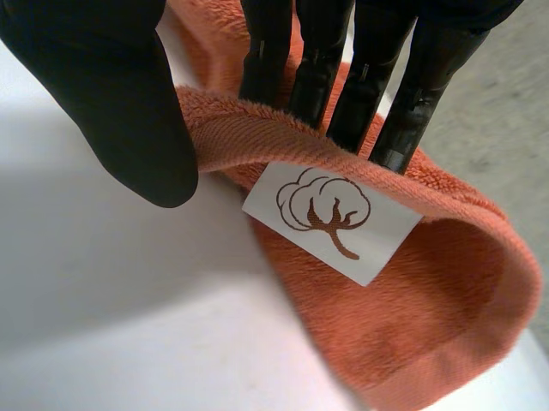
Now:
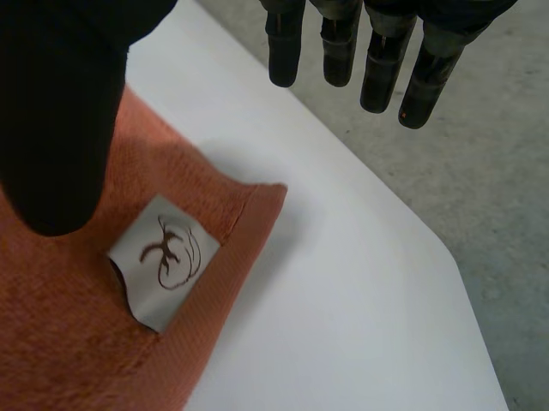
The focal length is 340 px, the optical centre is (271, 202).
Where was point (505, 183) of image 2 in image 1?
out of view
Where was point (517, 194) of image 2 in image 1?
out of view
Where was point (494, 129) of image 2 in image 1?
out of view
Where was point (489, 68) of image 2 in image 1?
out of view
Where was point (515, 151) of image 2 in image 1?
out of view
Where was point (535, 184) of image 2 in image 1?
out of view
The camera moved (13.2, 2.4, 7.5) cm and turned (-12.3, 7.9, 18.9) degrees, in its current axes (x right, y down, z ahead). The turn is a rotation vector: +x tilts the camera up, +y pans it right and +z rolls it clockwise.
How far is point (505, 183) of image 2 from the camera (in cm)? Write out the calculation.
In image 1: out of view, so can't triangulate
Depth ≈ 51.8 cm
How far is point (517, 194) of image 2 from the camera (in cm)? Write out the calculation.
In image 1: out of view, so can't triangulate
Depth ≈ 51.7 cm
